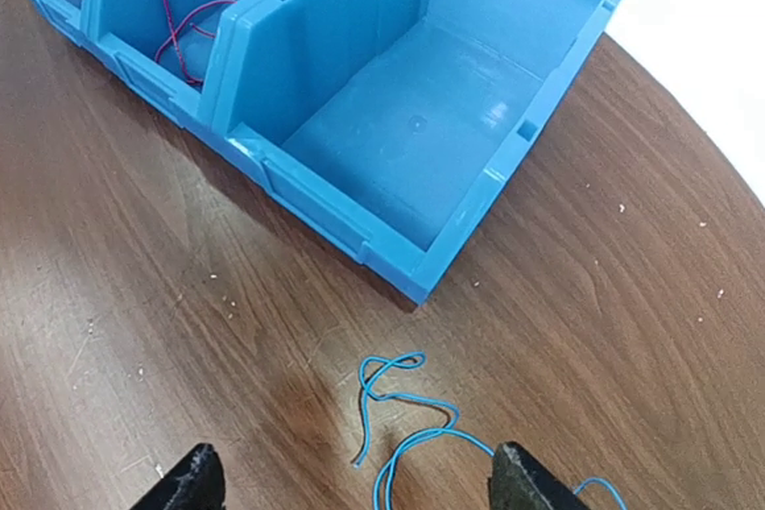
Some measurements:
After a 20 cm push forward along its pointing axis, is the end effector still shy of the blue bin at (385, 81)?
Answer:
yes
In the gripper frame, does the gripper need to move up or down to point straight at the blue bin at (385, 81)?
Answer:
Move the gripper up.
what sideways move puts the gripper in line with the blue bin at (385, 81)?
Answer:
Approximately 1.0 in to the right.
